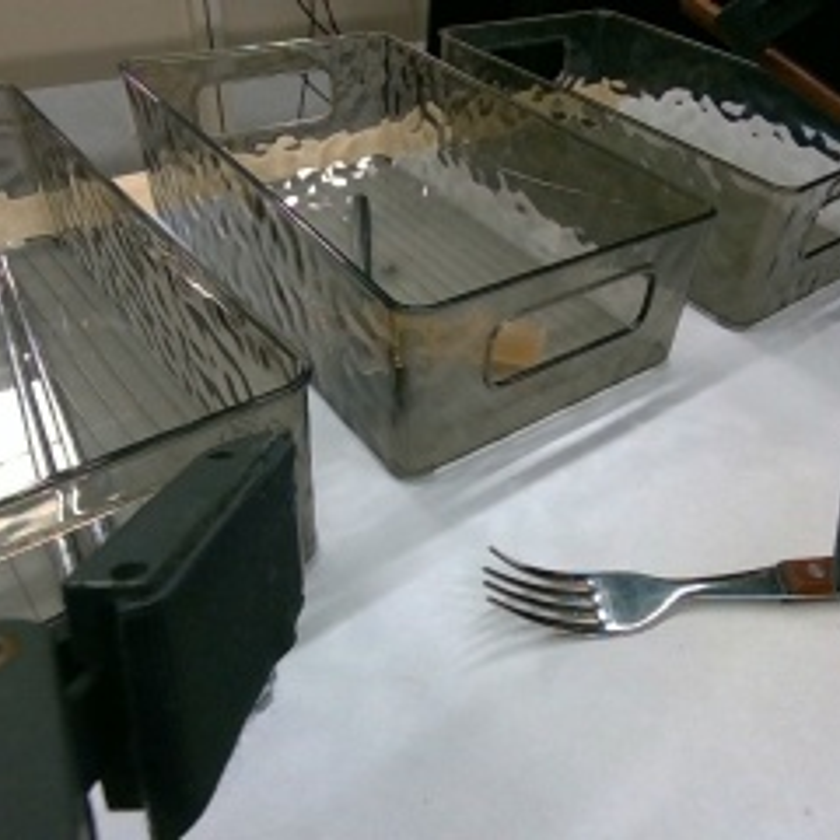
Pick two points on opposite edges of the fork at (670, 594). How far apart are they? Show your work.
Physical size ≈ 11.3 cm
Endpoints: (491, 589), (823, 600)
Size in the image = √((823 - 491)² + (600 - 589)²) = 332 px
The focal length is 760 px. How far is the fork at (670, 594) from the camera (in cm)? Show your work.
Distance = focal length × physical size / size in the image = 760 × 11.3 / 332 = 25.9 cm
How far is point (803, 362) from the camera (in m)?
0.368
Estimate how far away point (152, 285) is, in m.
0.284
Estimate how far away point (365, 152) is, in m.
0.482
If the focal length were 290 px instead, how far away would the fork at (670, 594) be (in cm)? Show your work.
Distance = focal length × physical size / size in the image = 290 × 11.3 / 332 = 9.9 cm
